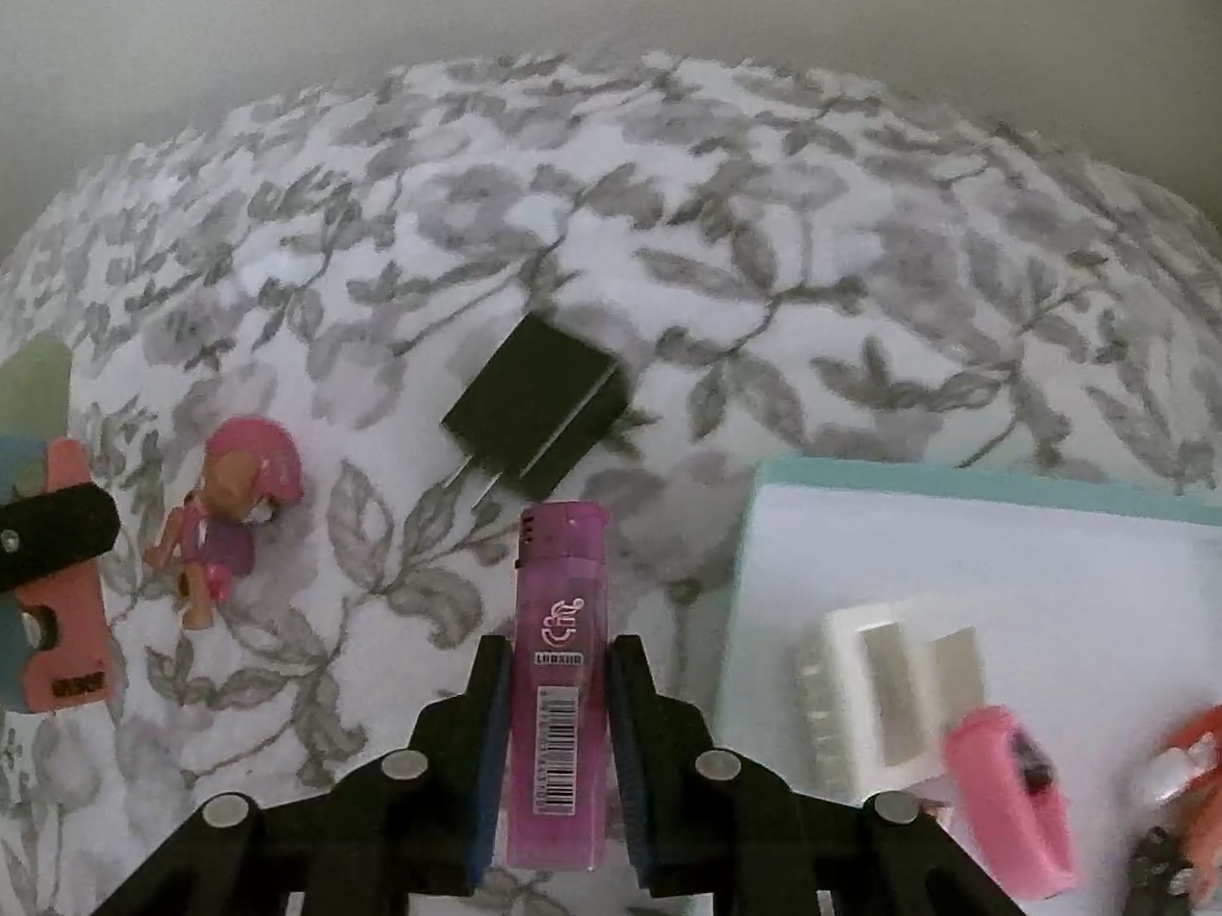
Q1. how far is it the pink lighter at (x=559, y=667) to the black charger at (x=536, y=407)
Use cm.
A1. 8.9 cm

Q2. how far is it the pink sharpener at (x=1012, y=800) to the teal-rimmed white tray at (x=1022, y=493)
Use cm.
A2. 9.5 cm

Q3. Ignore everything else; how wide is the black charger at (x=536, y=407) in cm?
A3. 4.4 cm

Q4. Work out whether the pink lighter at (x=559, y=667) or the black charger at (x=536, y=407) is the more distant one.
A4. the black charger

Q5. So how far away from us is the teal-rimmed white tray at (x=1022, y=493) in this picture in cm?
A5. 14.1 cm

